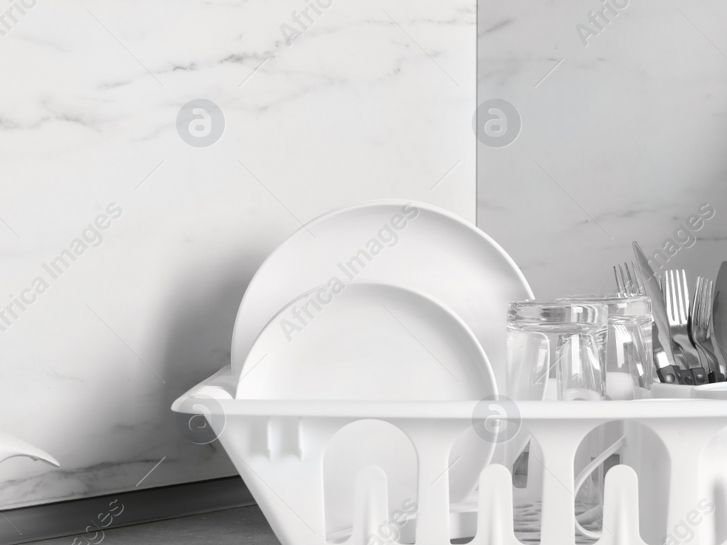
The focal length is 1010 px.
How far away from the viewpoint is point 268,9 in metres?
1.07

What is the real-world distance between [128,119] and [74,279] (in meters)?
0.16

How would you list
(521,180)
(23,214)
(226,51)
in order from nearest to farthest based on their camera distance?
(23,214)
(226,51)
(521,180)

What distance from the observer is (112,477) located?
94cm

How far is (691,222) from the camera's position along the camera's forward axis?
3.67 ft

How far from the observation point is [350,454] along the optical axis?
0.88 m

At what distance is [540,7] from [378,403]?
2.33 ft

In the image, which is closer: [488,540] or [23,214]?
[488,540]

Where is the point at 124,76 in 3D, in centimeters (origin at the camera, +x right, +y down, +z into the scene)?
(-22, -18, 94)

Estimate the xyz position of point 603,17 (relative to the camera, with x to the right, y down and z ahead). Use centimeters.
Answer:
(28, -30, 119)

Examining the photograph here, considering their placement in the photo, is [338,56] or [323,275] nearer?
[323,275]

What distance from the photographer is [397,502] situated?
852 millimetres

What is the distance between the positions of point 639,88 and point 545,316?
46cm

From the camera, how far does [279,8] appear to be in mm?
1078

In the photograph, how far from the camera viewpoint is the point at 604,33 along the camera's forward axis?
1.19 metres

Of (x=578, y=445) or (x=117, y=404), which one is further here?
(x=117, y=404)

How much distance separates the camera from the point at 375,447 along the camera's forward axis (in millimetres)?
887

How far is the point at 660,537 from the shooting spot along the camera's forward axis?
729 mm

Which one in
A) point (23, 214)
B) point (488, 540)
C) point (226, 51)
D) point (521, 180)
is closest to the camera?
point (488, 540)

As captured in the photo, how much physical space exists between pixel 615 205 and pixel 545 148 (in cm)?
12

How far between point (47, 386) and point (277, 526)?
0.28 meters

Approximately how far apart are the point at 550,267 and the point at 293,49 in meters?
0.41

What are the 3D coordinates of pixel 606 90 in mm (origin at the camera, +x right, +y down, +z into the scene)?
(284, -213, 1187)
